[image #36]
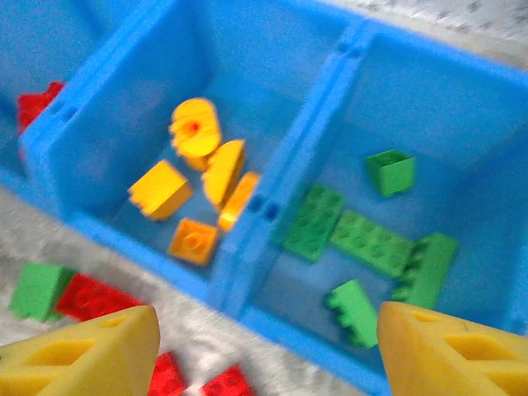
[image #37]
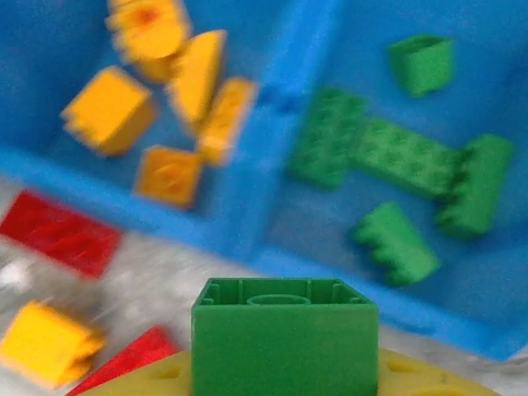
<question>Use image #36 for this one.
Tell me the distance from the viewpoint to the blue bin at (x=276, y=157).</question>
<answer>20 cm</answer>
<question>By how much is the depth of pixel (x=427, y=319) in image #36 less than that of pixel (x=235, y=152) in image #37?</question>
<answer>10 cm</answer>
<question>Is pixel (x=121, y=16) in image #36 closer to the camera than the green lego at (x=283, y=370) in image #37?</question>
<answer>No</answer>
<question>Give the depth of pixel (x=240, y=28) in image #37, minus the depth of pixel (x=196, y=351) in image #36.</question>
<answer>5 cm</answer>
